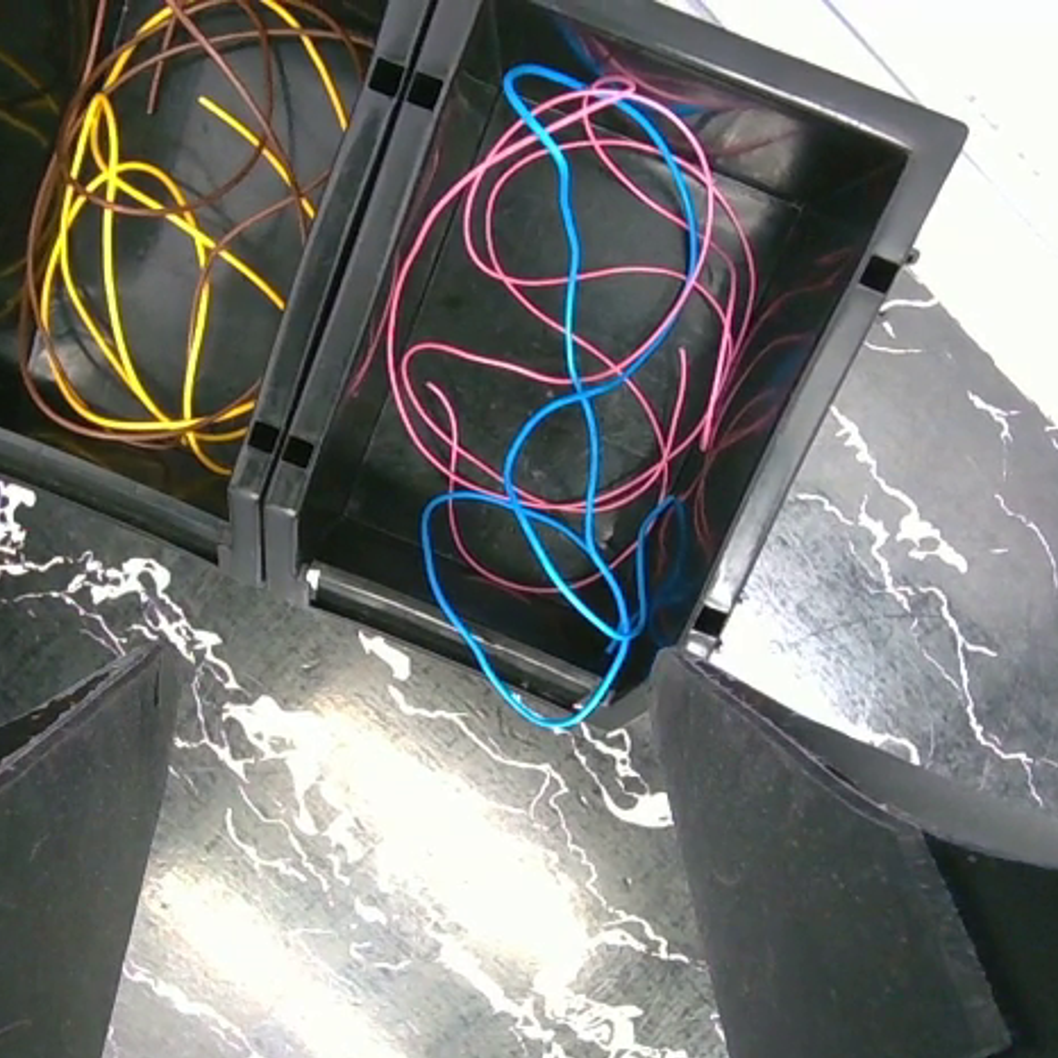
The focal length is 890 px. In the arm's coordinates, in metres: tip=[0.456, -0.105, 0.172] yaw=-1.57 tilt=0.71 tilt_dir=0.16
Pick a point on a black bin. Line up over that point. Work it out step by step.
Black bin: pixel (829, 169)
Going straight down, the gripper lands at: (480, 533)
Offset right in the picture ≈ 0.091 m
Offset up in the picture ≈ 0.102 m
Picture right, in the arm's axes = (cos(yaw), sin(yaw)) = (cos(-1.57), sin(-1.57)) = (0.001, -1.000)
Picture up, in the arm's axes = (-sin(yaw), cos(yaw)) = (1.000, 0.001)
Move = offset right * picture right + offset up * picture up = 0.091 * (0.001, -1.000) + 0.102 * (1.000, 0.001) = (0.102, -0.091) m
Target = tip + move = (0.456, -0.105) + (0.102, -0.091) = (0.558, -0.196) m
Distance to move = sqrt(0.102^2 + (-0.091)^2) = 0.137 m
Already lined up (within 0.02 m)? 0.137 >= 0.02, so no
